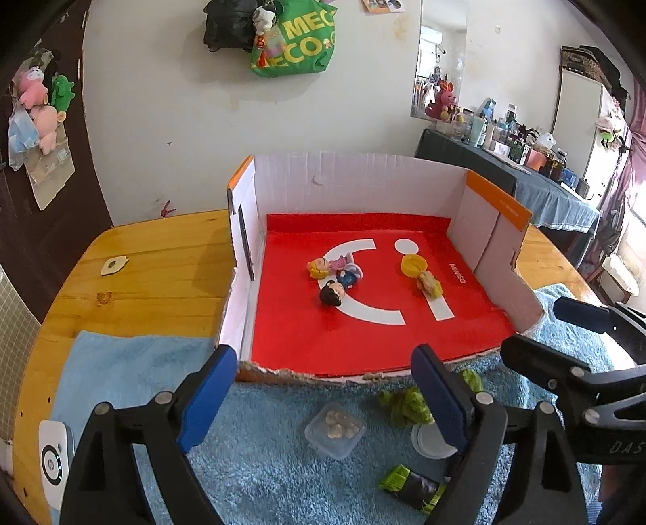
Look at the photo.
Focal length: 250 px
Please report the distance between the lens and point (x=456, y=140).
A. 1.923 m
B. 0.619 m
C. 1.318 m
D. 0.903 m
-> D. 0.903 m
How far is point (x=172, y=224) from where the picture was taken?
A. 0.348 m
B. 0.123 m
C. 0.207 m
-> A. 0.348 m
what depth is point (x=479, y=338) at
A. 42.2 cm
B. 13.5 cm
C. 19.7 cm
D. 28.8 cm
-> C. 19.7 cm
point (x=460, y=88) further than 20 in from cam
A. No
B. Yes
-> B. Yes
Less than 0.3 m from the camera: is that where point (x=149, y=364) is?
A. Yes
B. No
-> A. Yes
